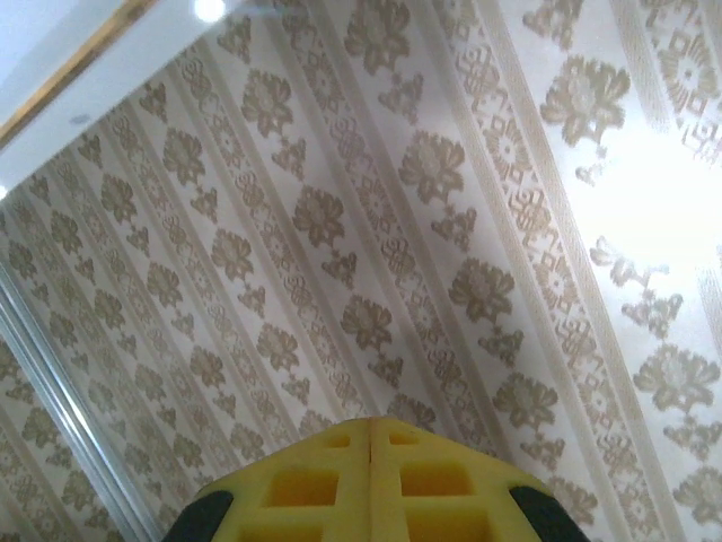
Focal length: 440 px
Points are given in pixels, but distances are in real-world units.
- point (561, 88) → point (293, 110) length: 0.260 m
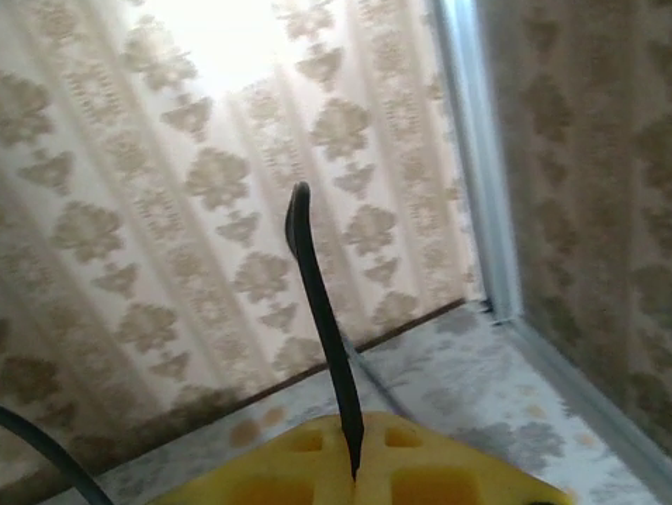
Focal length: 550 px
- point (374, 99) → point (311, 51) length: 0.087 m
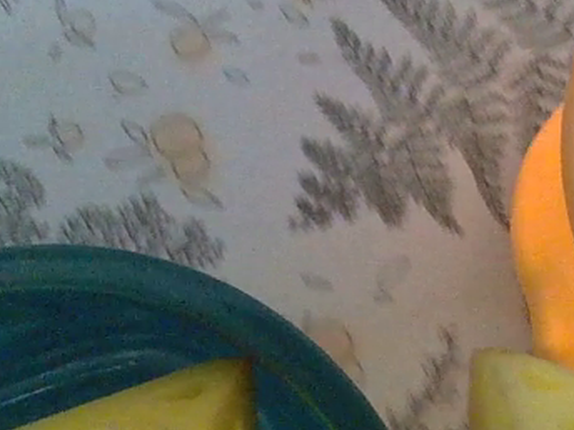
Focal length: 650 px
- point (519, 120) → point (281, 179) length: 0.062 m
